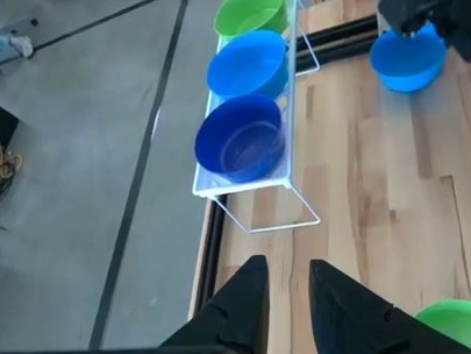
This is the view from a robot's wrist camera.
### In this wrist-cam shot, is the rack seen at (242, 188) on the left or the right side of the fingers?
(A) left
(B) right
A

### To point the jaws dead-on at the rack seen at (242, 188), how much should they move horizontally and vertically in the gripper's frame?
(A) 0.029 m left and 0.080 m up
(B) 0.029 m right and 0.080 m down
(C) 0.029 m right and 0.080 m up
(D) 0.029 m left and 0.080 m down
D

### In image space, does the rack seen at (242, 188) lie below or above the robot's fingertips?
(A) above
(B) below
A

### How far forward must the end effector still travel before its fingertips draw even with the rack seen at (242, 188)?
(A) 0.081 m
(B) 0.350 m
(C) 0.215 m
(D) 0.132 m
B

